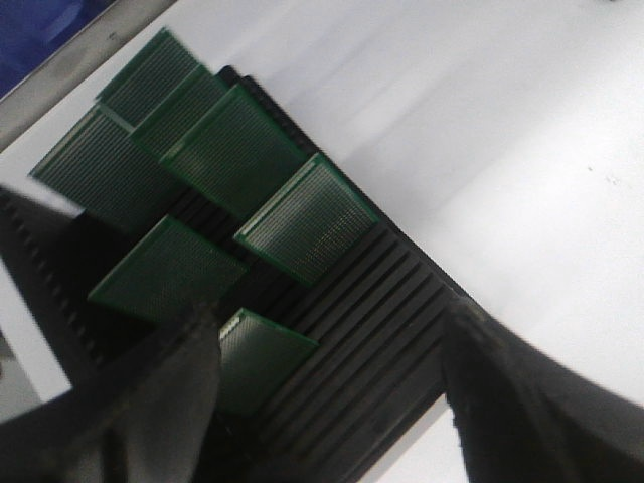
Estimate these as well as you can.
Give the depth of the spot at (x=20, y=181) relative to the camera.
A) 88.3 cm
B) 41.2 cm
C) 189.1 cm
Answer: B)
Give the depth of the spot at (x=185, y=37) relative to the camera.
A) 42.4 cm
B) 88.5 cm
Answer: A)
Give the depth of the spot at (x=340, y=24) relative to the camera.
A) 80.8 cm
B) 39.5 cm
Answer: B)
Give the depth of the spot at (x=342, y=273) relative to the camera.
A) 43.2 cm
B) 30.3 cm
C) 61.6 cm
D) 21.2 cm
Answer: B)
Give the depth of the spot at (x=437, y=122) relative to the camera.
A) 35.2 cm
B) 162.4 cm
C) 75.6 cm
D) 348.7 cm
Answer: A)
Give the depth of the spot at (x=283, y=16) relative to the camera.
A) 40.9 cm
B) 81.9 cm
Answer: A)
